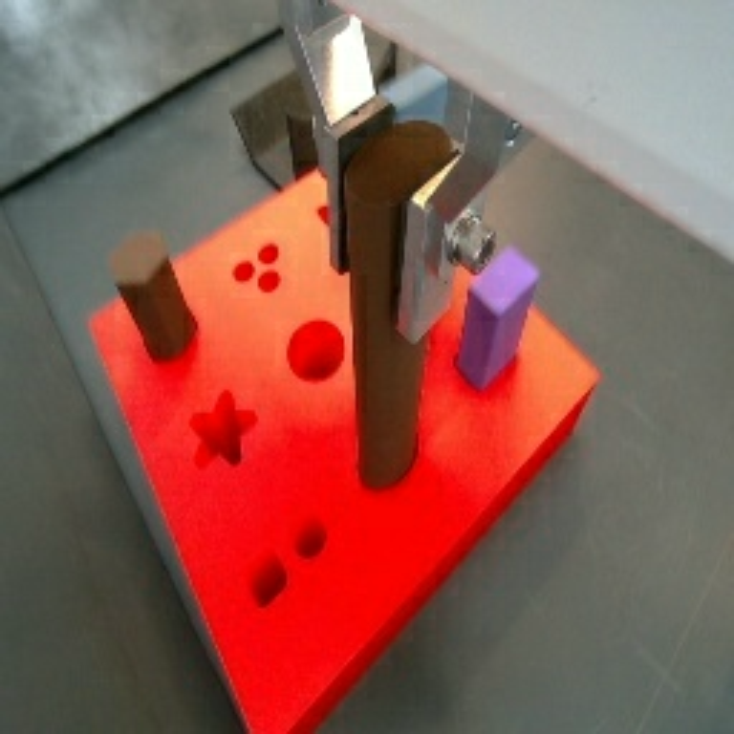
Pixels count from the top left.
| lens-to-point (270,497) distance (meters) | 0.23 |
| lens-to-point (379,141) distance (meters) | 0.13 |
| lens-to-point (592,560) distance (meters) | 0.26 |
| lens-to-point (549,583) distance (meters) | 0.26 |
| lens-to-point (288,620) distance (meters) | 0.21 |
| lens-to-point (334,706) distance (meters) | 0.23 |
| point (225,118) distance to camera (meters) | 0.48 |
